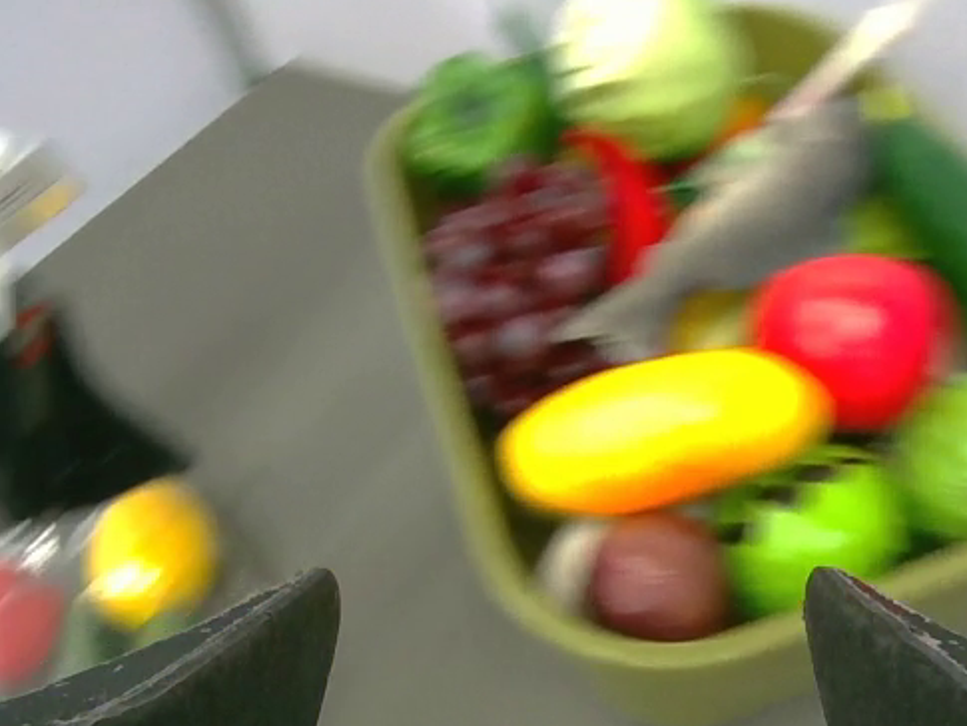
Operator: An arrow in the image starts at the red fruit at pixel (x=862, y=322) and ends at the yellow lemon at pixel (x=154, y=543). Ignoring vertical movement, which way does it point, left or right?
Robot: Left.
Operator: Suppose this picture is shown in an ordinary, unmirrored preview. Does the red fruit at pixel (x=862, y=322) appear on the right or left side of the yellow lemon?
Robot: Right.
Operator: If the camera were focused on the yellow lemon, would switching to the red fruit at pixel (x=862, y=322) mean focusing farther away?
Robot: No.
